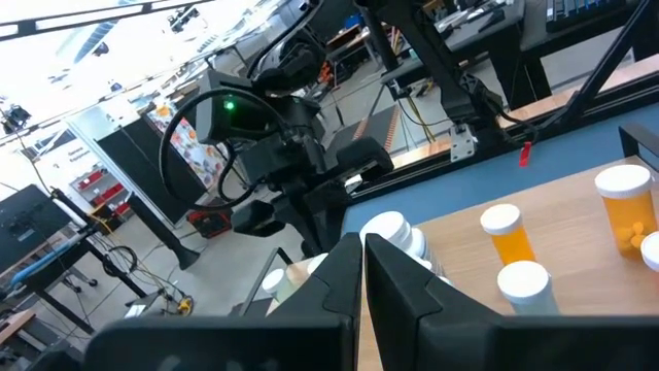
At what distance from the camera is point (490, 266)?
279 millimetres

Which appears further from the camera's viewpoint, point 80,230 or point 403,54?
point 80,230

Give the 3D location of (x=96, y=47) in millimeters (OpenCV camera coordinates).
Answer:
(-2997, -1783, 4181)

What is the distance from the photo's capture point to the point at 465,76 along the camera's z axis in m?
0.627

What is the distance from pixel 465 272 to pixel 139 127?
16.981ft

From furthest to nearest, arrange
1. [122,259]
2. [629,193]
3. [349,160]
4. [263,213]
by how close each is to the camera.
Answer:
1. [122,259]
2. [263,213]
3. [349,160]
4. [629,193]

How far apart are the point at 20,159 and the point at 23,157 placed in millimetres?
37

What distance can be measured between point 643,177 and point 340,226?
0.799 ft

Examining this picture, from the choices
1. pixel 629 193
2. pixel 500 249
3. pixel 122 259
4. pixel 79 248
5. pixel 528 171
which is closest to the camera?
pixel 629 193

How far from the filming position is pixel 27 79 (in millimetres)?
3753

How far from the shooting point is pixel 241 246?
3352 millimetres

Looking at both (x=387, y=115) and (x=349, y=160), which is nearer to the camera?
(x=349, y=160)

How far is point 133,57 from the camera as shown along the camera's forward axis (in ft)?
14.550

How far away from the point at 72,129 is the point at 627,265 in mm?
5143

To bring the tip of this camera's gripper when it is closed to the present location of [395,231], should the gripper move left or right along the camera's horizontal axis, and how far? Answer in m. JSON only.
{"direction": "right", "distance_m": 0.039}

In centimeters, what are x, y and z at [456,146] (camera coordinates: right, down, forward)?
(28.1, -9.4, 75.3)

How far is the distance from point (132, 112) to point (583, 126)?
5.113 meters

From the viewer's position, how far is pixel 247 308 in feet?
1.262

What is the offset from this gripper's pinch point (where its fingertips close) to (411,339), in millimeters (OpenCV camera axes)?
(4, 9, -49)

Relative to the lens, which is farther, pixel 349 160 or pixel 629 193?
pixel 349 160

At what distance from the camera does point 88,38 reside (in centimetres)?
411.6

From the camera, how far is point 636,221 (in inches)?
8.22

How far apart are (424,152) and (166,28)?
16.448 ft

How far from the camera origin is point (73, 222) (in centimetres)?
294.6

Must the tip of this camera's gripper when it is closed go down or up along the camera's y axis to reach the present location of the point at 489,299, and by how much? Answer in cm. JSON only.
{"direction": "down", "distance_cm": 6.6}

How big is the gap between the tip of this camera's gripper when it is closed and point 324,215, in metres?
0.232

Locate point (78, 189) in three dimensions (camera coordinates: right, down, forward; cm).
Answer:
(-312.1, 0.7, 405.8)
